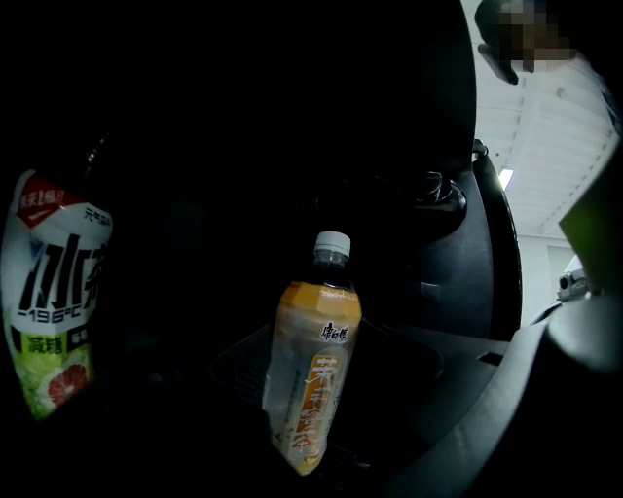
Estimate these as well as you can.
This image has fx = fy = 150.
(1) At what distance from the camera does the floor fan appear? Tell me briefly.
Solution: I don't see a floor fan.
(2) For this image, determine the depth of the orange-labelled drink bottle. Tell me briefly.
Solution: 7.0 cm, roughly.
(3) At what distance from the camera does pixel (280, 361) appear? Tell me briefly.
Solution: It's about 8.0 cm away.
